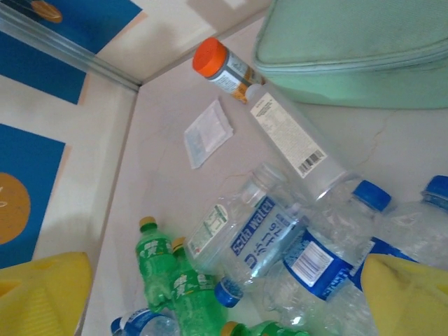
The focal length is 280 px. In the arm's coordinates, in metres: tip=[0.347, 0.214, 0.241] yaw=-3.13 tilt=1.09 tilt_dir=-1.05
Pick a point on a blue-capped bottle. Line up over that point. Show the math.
Blue-capped bottle: at (319, 260)
Where the gripper would land: (398, 280)
Error right in the picture ≈ -0.046 m
Error up in the picture ≈ 0.017 m
Picture right, in the arm's axes = (cos(yaw), sin(yaw)) = (cos(-3.13), sin(-3.13)) = (-1.000, -0.012)
Picture up, in the arm's axes = (-sin(yaw), cos(yaw)) = (0.012, -1.000)
Move = error right × picture right + error up × picture up = -0.046 × (-1.000, -0.012) + 0.017 × (0.012, -1.000) = (0.046, -0.016) m
Goal = tip + move = (0.347, 0.214) + (0.046, -0.016) = (0.393, 0.198) m
Distance to move = √(0.046² + (-0.016)²) = 0.049 m
Already lined up (within 0.02 m)? 0.049 ≥ 0.02, so no
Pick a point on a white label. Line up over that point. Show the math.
White label: at (299, 148)
Where the gripper would land: (398, 280)
Error right in the picture ≈ -0.050 m
Error up in the picture ≈ 0.128 m
Picture right, in the arm's axes = (cos(yaw), sin(yaw)) = (cos(-3.13), sin(-3.13)) = (-1.000, -0.012)
Picture up, in the arm's axes = (-sin(yaw), cos(yaw)) = (0.012, -1.000)
Move = error right × picture right + error up × picture up = -0.050 × (-1.000, -0.012) + 0.128 × (0.012, -1.000) = (0.052, -0.127) m
Goal = tip + move = (0.347, 0.214) + (0.052, -0.127) = (0.399, 0.087) m
Distance to move = √(0.052² + (-0.127)²) = 0.137 m
Already lined up (within 0.02 m)? 0.137 ≥ 0.02, so no
